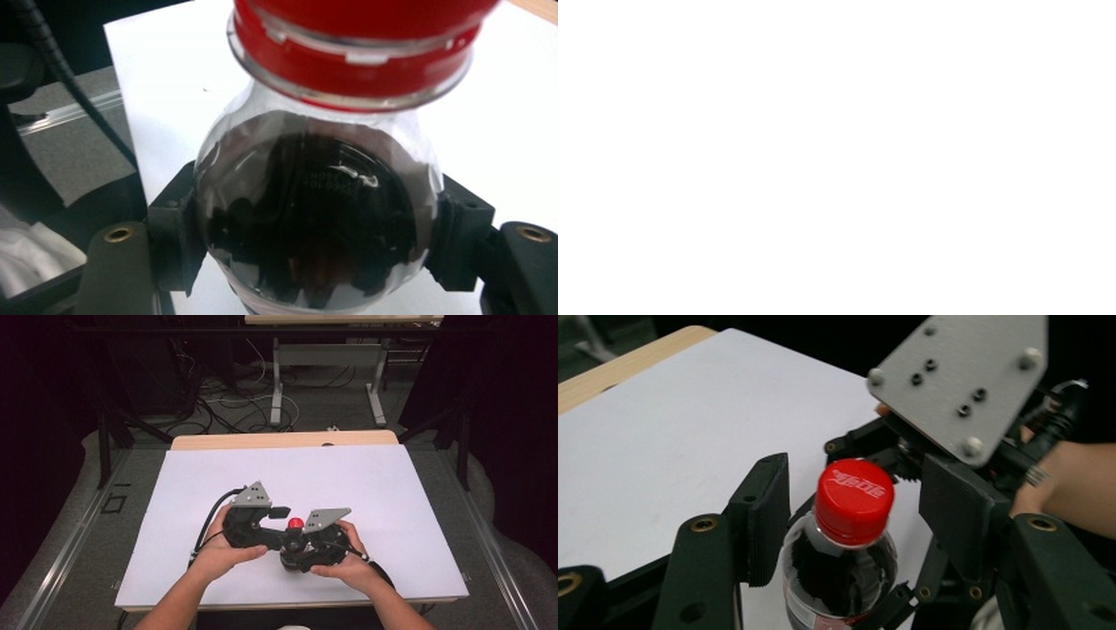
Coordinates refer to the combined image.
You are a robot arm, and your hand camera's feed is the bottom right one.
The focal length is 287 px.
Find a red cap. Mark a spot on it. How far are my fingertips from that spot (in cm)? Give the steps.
Where the fingertips would meet: at (861, 491), depth ≈ 11.4 cm
Red cap: at (854, 503), depth ≈ 10.7 cm
Ahead = object depth − fingertip depth = 10.7 − 11.4 = -0.7 cm
Right of the fingertips ≈ -0.3 cm
Down from the fingertips ≈ 0.4 cm
Straight-line distance = √(ahead² + right² + down²) = √((-0.7)² + (-0.3)² + 0.4²) = 0.9 cm
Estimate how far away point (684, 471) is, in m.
0.341
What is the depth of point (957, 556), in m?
0.086
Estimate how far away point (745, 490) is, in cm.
8.3
